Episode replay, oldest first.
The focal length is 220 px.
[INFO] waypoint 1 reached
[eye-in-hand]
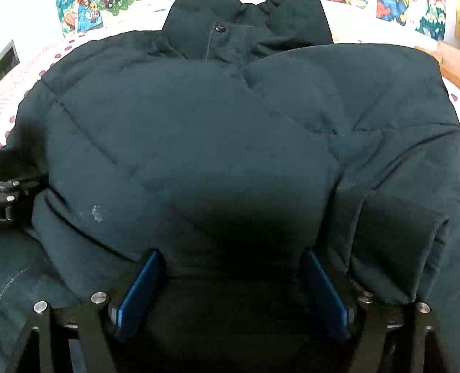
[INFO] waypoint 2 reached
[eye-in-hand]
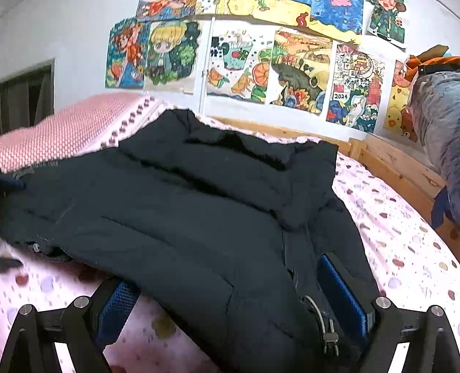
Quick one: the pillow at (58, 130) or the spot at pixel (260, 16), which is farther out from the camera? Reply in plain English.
As for the spot at pixel (260, 16) and the pillow at (58, 130), the farther away is the spot at pixel (260, 16).
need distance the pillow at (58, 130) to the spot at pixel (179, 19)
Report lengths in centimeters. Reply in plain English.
Taking depth into account, the pillow at (58, 130) and the spot at pixel (179, 19) are 75.0 cm apart.
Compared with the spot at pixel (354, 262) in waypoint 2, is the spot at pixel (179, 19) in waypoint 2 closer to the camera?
No.
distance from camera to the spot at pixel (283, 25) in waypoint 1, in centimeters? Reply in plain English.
The spot at pixel (283, 25) in waypoint 1 is at a depth of 21.8 cm.
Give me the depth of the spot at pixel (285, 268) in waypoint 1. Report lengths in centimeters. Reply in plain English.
The distance from the camera to the spot at pixel (285, 268) in waypoint 1 is 10.3 cm.
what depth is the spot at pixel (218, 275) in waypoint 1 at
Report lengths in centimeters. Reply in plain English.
The spot at pixel (218, 275) in waypoint 1 sits 10.2 cm from the camera.
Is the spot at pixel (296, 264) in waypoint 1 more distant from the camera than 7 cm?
Yes.
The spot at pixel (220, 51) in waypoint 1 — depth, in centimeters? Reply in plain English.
From the lens, the spot at pixel (220, 51) in waypoint 1 is about 25.0 cm away.
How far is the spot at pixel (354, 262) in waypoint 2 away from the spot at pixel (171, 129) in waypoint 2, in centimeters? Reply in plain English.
As the crow flies, the spot at pixel (354, 262) in waypoint 2 to the spot at pixel (171, 129) in waypoint 2 is 51.9 cm.
